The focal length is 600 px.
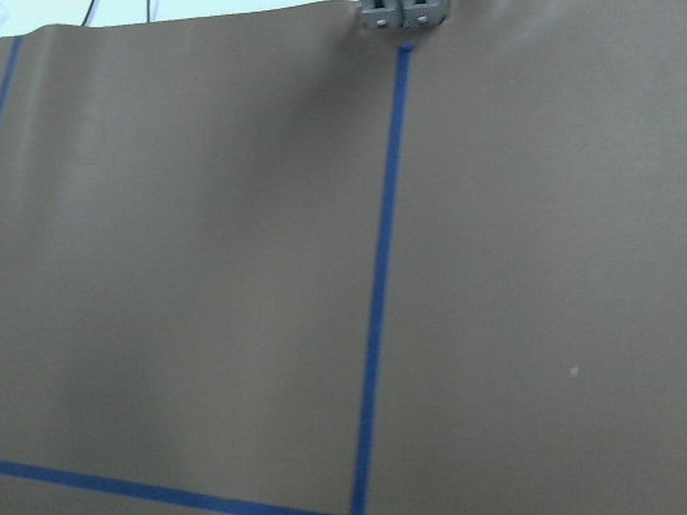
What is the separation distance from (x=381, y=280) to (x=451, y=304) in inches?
2.09

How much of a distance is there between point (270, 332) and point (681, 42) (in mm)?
367

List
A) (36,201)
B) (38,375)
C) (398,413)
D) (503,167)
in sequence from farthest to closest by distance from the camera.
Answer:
(36,201), (38,375), (503,167), (398,413)

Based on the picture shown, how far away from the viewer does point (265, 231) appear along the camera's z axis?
471 millimetres

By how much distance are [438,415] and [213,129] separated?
296 mm

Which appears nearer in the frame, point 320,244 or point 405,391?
point 405,391

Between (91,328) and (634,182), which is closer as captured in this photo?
(634,182)

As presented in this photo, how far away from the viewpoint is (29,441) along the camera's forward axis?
0.473 meters

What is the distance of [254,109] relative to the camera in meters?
0.502

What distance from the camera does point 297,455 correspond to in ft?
1.379

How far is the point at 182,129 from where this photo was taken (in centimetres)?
51.5

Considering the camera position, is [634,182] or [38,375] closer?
[634,182]

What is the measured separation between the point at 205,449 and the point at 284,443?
6.1 cm

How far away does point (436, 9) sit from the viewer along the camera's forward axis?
0.463m

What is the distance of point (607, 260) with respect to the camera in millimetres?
405

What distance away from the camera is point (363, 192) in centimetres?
45.9

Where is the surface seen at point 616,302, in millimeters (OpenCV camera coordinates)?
(180, 30, 397)

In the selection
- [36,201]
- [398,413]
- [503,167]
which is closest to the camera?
[398,413]

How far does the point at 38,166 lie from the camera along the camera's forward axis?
21.37 inches

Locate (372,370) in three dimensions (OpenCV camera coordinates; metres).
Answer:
(0.020, 0.079, 0.424)

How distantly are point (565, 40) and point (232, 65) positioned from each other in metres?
0.274

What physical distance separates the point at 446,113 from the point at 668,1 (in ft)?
0.592

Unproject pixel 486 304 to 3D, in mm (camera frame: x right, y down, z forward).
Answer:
(99, 32, 416)
